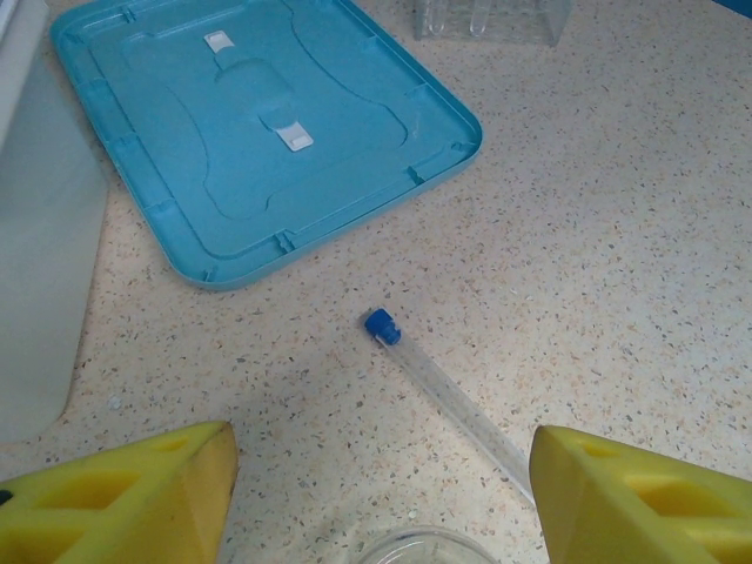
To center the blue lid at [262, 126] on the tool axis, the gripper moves 9 cm to the left and 2 cm up.
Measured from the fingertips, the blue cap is 18 cm away.
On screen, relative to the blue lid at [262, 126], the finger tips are lower.
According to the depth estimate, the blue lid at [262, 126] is 35 cm from the camera.
